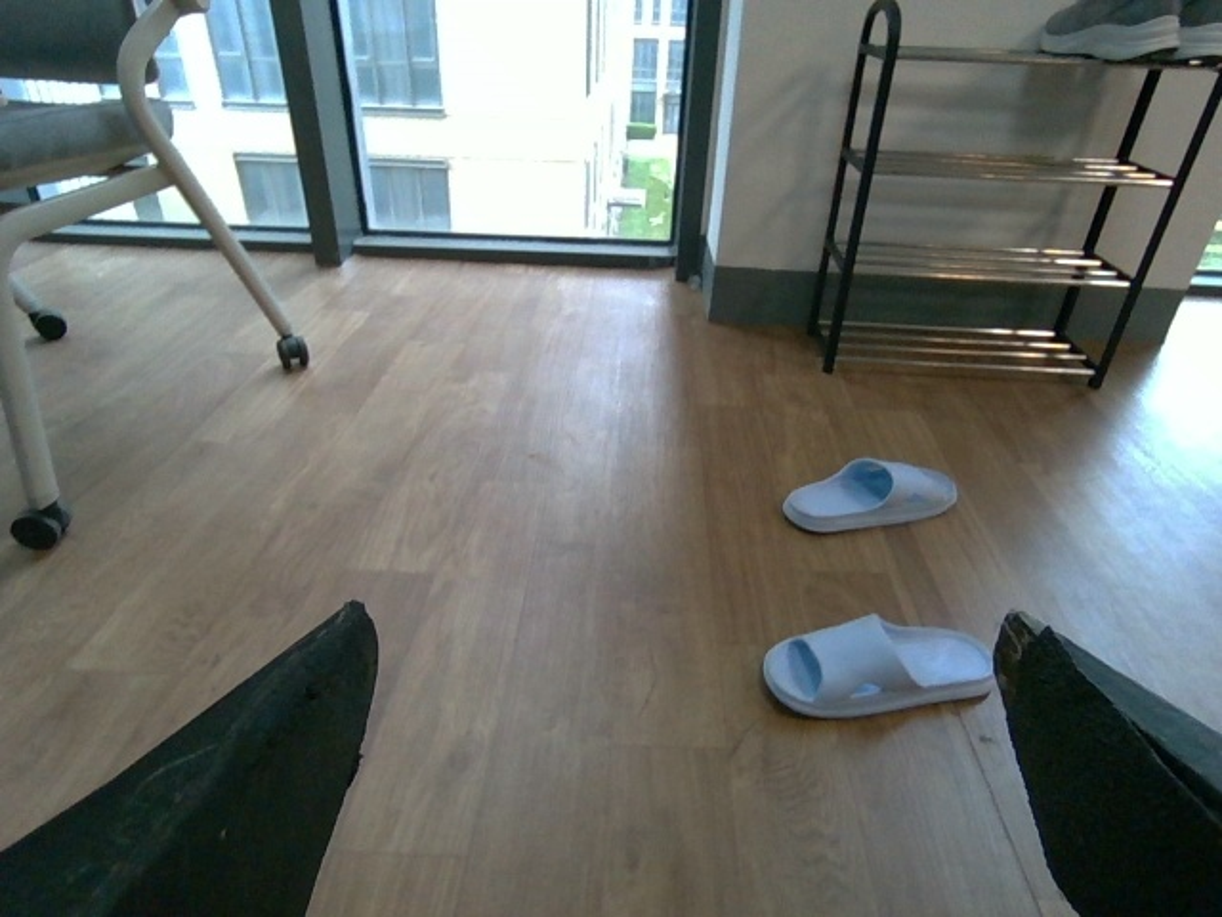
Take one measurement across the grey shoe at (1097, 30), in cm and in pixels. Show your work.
True size ~ 19.2 cm
Opposite edges: (1043, 30), (1179, 30)
Apparent size = 1179 - 1043 = 136 px
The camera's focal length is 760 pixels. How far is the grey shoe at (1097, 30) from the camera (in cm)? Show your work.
Distance = focal length * true size / apparent size = 760 * 19.2 / 136 = 107.3 cm
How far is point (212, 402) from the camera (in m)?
1.228
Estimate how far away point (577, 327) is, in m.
1.502
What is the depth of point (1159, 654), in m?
0.776
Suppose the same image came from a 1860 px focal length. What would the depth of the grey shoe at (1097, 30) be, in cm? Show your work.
Distance = focal length * true size / apparent size = 1860 * 19.2 / 136 = 262.6 cm
